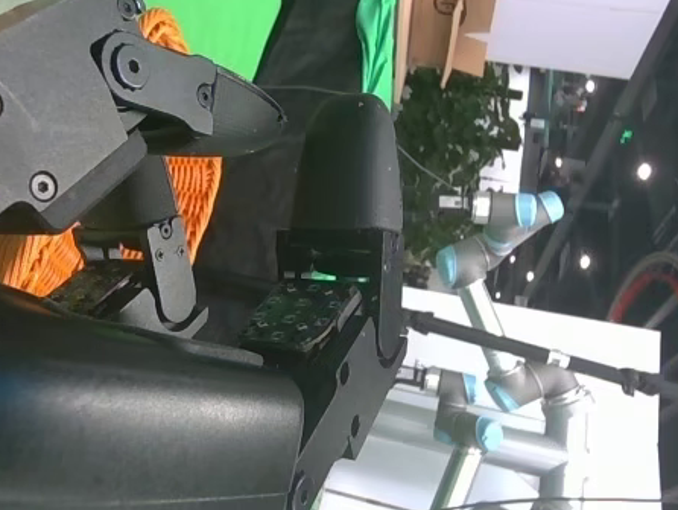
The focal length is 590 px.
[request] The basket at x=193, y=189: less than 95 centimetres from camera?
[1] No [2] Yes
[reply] [2]
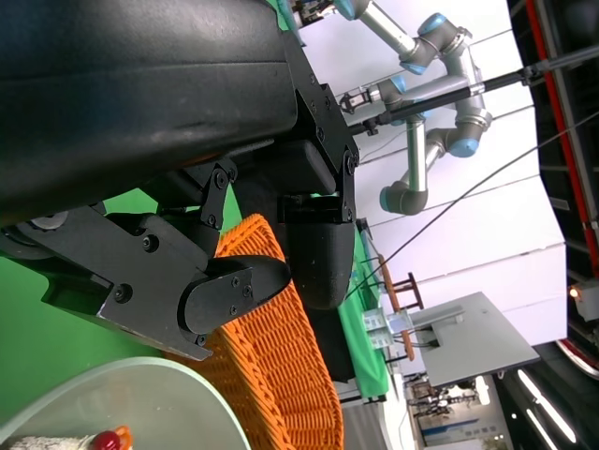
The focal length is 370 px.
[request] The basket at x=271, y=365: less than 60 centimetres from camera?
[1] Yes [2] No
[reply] [1]
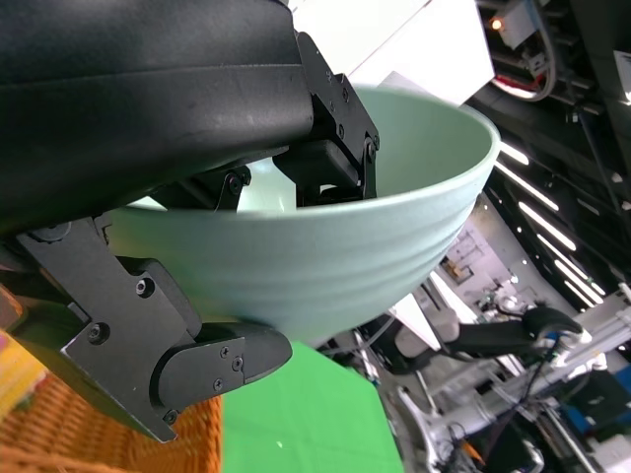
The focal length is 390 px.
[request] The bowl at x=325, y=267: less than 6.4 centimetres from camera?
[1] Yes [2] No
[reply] [2]
